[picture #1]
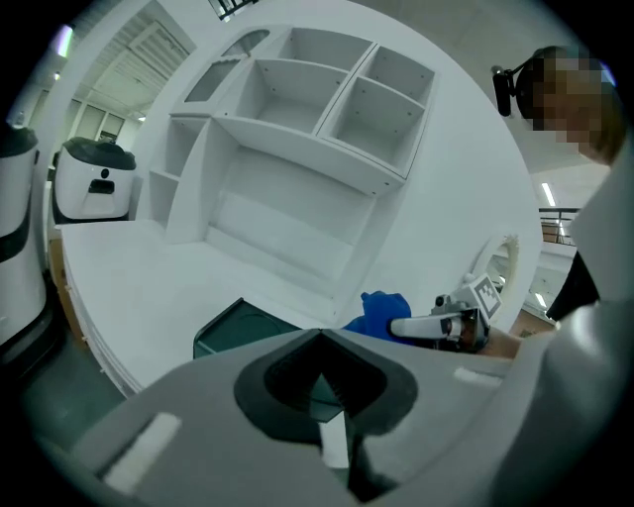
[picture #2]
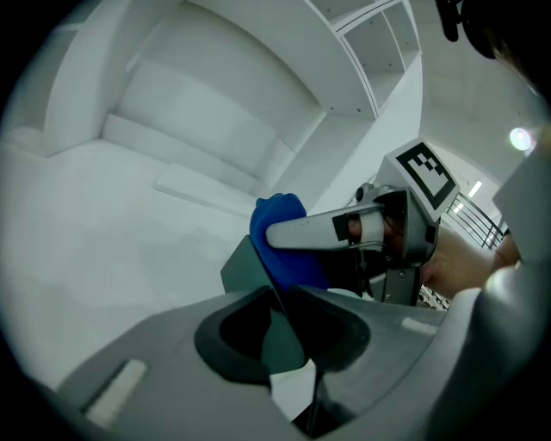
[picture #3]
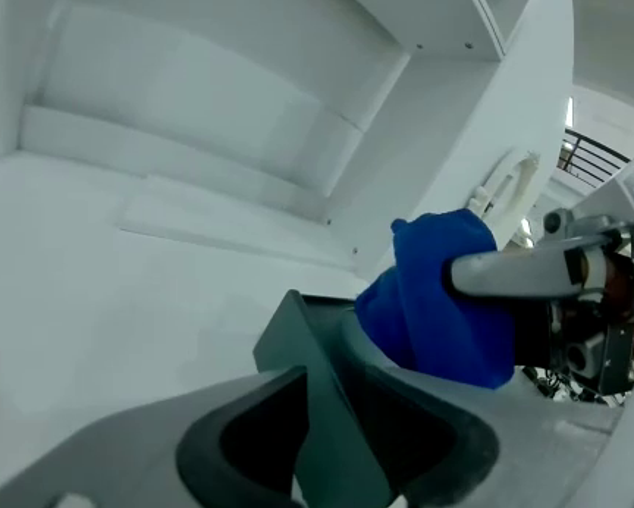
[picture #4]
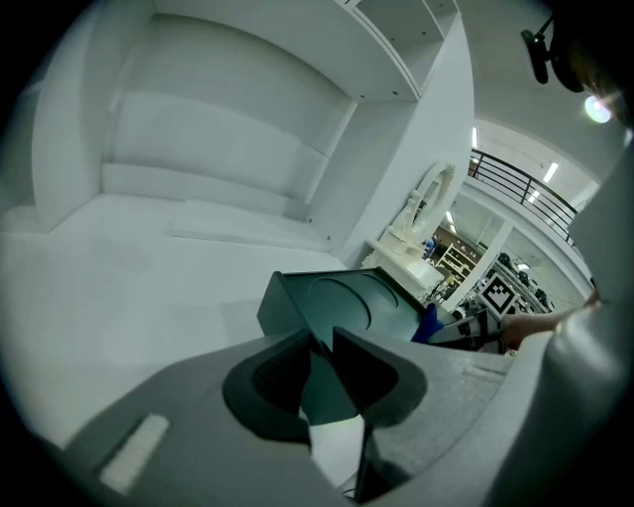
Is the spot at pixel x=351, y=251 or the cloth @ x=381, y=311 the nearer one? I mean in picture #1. the cloth @ x=381, y=311
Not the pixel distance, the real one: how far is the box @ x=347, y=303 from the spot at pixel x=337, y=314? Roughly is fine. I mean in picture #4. 0.03 meters
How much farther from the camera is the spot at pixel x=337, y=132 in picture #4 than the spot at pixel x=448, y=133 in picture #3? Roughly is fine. 0.11 meters
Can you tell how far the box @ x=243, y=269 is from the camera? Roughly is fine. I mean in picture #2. 0.14 meters
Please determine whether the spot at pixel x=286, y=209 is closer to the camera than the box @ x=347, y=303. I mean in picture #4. no
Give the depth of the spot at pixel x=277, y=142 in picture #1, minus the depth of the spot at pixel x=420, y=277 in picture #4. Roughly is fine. -0.34 meters
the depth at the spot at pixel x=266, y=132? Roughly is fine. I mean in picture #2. 0.44 meters
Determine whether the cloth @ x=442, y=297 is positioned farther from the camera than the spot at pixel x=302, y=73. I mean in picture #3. no
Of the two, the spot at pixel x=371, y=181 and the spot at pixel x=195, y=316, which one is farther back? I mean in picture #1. the spot at pixel x=371, y=181
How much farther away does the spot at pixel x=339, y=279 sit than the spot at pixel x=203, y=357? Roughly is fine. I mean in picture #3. 0.23 meters
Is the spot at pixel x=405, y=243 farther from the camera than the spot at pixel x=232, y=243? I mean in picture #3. no
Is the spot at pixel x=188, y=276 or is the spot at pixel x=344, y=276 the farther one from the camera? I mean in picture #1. the spot at pixel x=344, y=276
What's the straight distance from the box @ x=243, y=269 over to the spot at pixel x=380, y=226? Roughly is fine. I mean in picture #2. 0.14 meters
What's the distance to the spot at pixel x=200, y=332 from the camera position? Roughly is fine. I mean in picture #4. 0.13 meters
